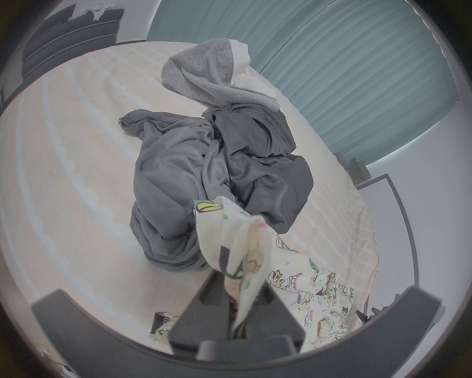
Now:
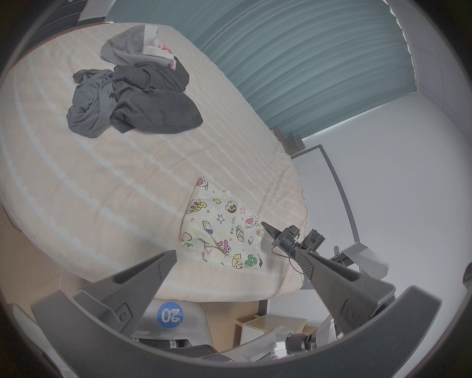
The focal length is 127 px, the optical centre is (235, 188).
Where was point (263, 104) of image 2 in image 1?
[327, 129]
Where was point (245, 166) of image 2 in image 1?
[339, 227]
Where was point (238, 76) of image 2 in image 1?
[300, 99]
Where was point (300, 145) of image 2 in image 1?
[365, 173]
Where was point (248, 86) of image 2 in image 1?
[310, 109]
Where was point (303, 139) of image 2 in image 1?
[367, 166]
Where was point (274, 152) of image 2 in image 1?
[348, 191]
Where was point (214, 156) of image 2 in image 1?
[323, 231]
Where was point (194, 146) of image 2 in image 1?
[310, 226]
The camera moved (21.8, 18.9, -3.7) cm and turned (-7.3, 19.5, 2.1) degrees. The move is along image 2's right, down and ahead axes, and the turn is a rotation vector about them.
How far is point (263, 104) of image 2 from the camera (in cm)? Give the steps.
Match in image 1: (327, 129)
Lens distortion: too large to triangulate
Estimated depth ~ 139.1 cm
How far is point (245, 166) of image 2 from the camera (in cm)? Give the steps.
Match in image 1: (339, 227)
Lens distortion: too large to triangulate
Estimated depth ~ 60.5 cm
